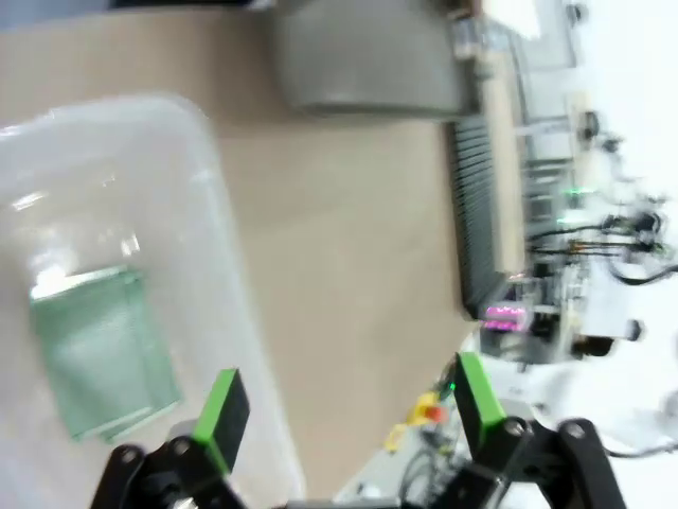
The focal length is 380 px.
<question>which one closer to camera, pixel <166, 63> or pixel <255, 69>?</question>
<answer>pixel <166, 63></answer>
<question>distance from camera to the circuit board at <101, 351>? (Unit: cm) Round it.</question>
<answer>approximately 24 centimeters</answer>
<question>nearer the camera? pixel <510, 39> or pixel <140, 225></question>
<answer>pixel <140, 225></answer>
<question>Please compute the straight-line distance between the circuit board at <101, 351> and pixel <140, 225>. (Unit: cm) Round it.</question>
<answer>approximately 10 centimeters</answer>
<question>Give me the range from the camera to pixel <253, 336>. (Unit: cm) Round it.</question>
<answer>approximately 23 centimeters</answer>
